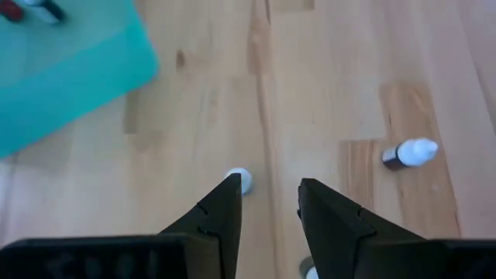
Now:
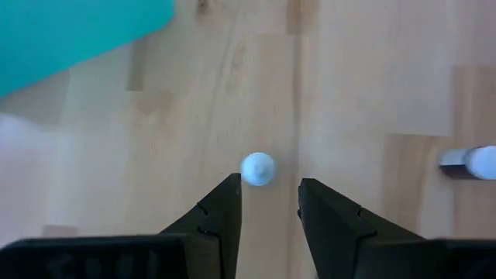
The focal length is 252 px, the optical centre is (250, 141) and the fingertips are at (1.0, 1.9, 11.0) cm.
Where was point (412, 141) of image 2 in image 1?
[358, 144]
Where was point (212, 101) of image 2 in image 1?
[196, 133]
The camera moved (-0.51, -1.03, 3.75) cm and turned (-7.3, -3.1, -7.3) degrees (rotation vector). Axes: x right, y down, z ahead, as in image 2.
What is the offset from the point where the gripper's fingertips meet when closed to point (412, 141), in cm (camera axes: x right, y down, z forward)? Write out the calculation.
Same point in image 1: (358, 144)
Lens distortion: small
Without the rotation = (358, 144) rotated by (7.3, 3.1, 7.3) degrees = (376, 127)
Parallax in x = 376 - 412 = -36 px
Pixels from centre = 376 - 250 = 126 px
Depth = (focal length · move right - pixels from centre · move ahead) / parallax = (252 · (-0.51) - 126 · 3.75) / (-36) = (-128.52 - 472.5) / (-36) = -601.02 / (-36) = 16.7 cm
Right of the camera ≈ 10.9 cm
Down from the camera ≈ 0.0 cm
Offset = (right, down, depth) - fingertips = (10.9, 0.0, 16.7) - (1.0, 1.9, 11.0) = (9.9, -1.9, 5.7) cm
Is that point where the fingertips would close? no
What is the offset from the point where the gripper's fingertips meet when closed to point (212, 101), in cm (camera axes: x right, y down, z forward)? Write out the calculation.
Same point in image 1: (196, 133)
Lens distortion: small
Without the rotation = (196, 133) rotated by (7.3, 3.1, 7.3) degrees = (213, 95)
Parallax in y = 95 - 101 = -6 px, too small to triangulate
Estimated depth ≈ 17.3 cm
Right of the camera = (x - centre x) · depth / focal length = (212 - 250) · 17.3 / 252 = -2.6 cm
Down from the camera = (y - centre y) · depth / focal length = (101 - 141) · 17.3 / 252 = -2.7 cm
Offset = (right, down, depth) - fingertips = (-2.6, -2.7, 17.3) - (1.0, 1.9, 11.0) = (-3.6, -4.6, 6.3) cm
Is that point where the fingertips would close? no
